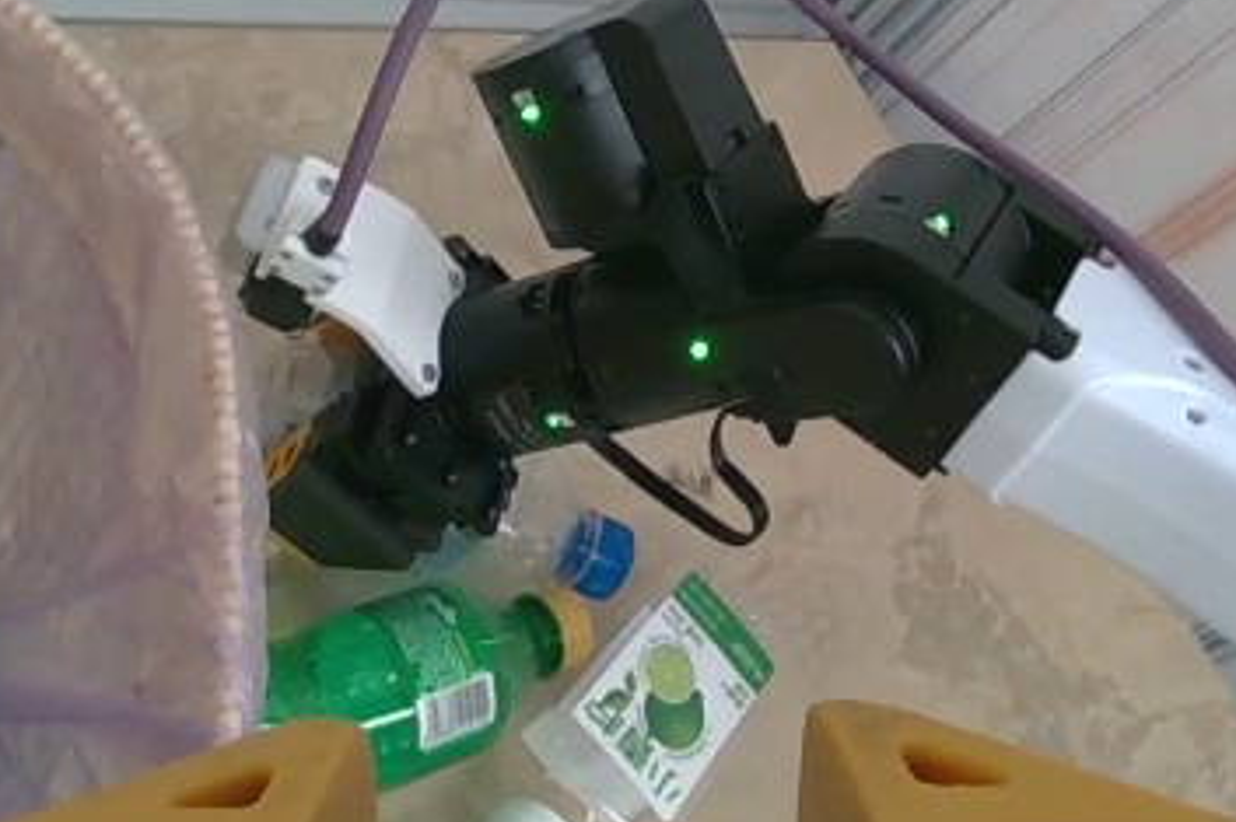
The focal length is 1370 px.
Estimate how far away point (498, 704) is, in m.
0.463
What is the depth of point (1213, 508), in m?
0.340
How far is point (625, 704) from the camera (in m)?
0.500
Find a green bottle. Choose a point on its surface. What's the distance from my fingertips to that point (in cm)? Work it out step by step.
Where the fingertips would meet: at (575, 768), depth ~ 9.4 cm
Green bottle: at (425, 666), depth ~ 44.6 cm
Ahead = object depth - fingertip depth = 44.6 - 9.4 = 35.2 cm
Right of the fingertips ~ -4.6 cm
Down from the fingertips ~ 9.5 cm
Straight-line distance = sqrt(ahead**2 + right**2 + down**2) = sqrt(35.2**2 + (-4.6)**2 + 9.5**2) = 36.7 cm
